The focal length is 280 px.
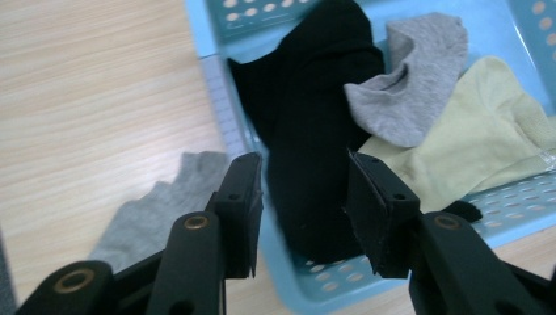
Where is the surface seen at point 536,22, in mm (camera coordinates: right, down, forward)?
(227, -117, 247)

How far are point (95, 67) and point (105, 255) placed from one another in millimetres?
145

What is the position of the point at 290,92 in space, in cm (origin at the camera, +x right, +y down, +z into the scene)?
(1.0, -4.9, 21.6)

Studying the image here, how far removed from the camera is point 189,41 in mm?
234

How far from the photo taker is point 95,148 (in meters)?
0.217

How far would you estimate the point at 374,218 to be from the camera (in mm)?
81

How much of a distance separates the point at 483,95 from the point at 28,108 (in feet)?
1.202

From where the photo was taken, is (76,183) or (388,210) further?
(76,183)

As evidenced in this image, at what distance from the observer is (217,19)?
211 mm

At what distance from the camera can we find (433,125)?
0.232m

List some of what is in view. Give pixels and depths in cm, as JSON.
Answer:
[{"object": "grey table sock", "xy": [158, 202], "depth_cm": 20.4}, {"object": "black sock", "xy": [315, 131], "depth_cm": 22.0}]

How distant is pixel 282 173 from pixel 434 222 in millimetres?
146

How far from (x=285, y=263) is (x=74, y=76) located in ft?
0.711

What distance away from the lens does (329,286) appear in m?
0.153

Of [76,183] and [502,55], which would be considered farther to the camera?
[502,55]

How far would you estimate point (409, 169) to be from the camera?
8.42 inches

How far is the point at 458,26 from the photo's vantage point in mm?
232

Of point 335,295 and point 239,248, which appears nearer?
point 239,248
